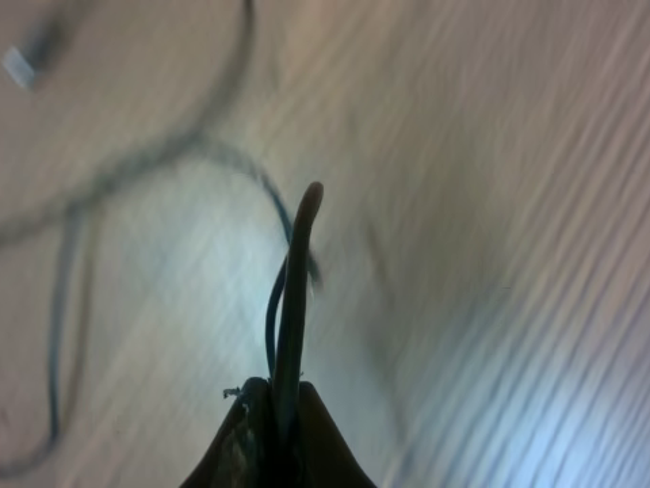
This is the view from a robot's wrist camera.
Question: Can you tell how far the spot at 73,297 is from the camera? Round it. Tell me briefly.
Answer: It's about 0.25 m away.

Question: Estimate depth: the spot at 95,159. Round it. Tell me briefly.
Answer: About 0.25 m from the camera.

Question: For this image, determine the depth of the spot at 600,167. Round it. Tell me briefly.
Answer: Looks like 0.25 m.

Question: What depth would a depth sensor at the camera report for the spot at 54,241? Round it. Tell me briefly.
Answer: Roughly 0.25 m from the viewpoint.

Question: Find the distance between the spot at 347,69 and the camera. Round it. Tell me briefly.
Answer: It's about 0.25 m away.

